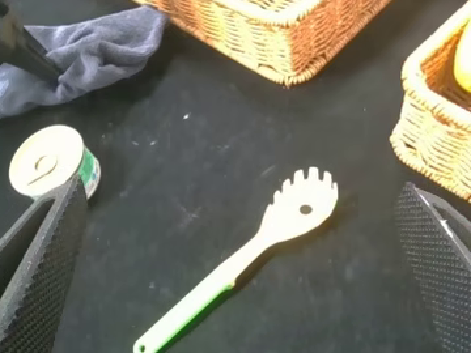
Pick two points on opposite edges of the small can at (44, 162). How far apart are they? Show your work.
Actual span: about 7.2 cm
Endpoints: (11, 162), (98, 162)
Span in pixels = 98 - 11 = 87 px
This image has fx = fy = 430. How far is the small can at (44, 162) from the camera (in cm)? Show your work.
Distance = focal length * actual span / span in pixels = 430 * 7.2 / 87 = 35.6 cm
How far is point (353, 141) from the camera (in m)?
0.313
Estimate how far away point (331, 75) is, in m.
0.347
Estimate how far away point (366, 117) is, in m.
0.320
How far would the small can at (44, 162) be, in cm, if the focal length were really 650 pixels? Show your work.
Distance = focal length * actual span / span in pixels = 650 * 7.2 / 87 = 53.8 cm
